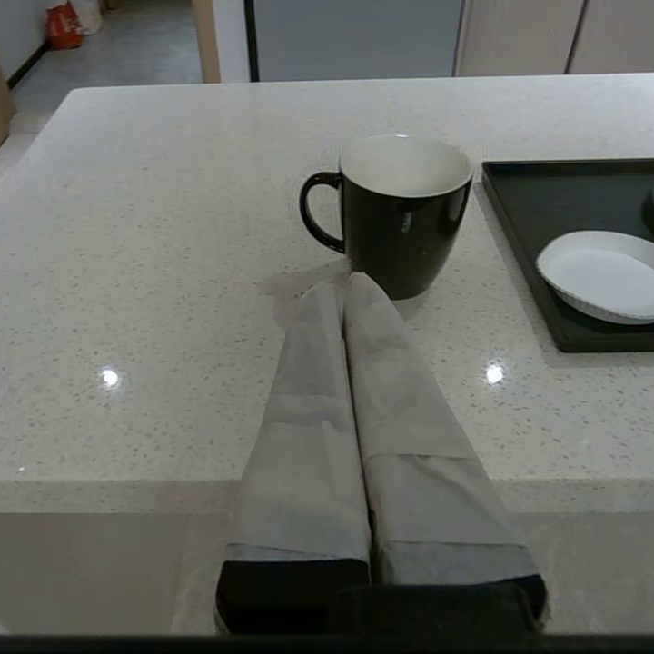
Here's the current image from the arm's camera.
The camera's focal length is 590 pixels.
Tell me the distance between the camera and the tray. 552 mm
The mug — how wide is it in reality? 98 mm
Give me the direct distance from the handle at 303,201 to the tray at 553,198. 259 mm
